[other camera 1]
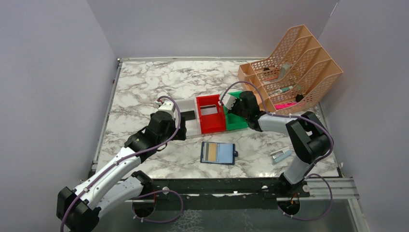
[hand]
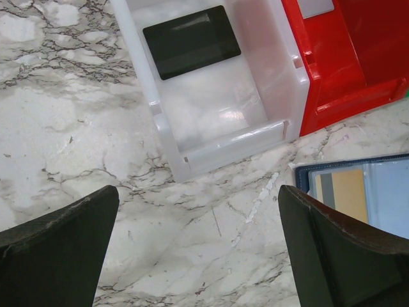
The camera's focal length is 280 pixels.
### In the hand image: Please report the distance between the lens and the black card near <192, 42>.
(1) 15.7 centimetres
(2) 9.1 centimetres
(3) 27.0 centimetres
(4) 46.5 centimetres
3

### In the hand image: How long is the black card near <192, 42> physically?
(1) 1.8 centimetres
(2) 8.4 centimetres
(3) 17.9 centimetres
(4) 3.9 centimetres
2

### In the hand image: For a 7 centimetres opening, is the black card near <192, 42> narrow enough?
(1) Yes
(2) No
1

